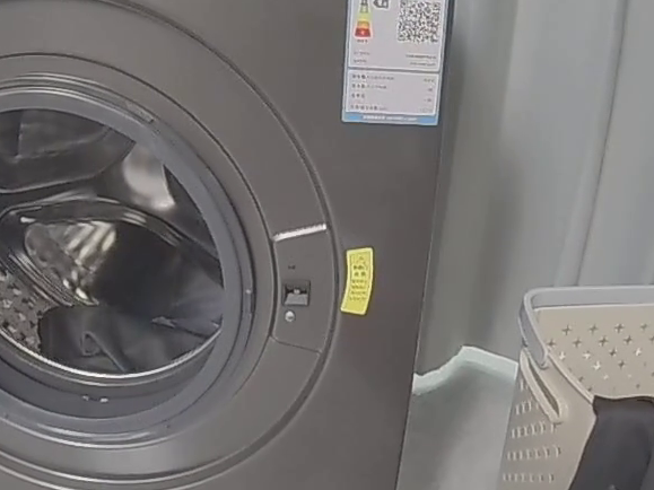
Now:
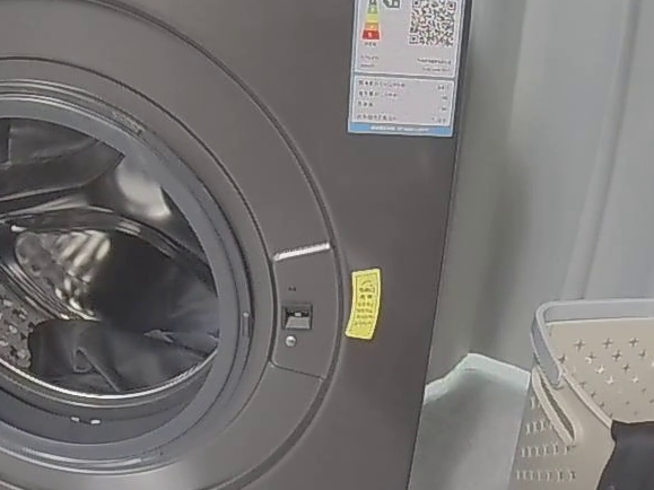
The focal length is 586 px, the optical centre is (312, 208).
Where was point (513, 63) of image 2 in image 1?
[504, 62]
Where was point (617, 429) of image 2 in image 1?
[598, 404]
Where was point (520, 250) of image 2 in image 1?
[511, 242]
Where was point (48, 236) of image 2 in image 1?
[55, 227]
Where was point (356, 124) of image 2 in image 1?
[349, 114]
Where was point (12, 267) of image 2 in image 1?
[21, 257]
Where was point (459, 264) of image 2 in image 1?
[452, 256]
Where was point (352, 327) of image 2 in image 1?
[347, 304]
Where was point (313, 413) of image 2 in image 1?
[310, 386]
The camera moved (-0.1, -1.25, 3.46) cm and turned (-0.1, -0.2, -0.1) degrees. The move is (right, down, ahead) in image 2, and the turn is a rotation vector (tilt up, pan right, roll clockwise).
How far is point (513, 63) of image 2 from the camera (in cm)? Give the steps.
Same point in image 1: (504, 62)
Lens distortion: too large to triangulate
Depth ≈ 95.4 cm
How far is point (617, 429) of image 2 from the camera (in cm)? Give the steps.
Same point in image 1: (598, 404)
Lens distortion: too large to triangulate
Depth ≈ 46.3 cm
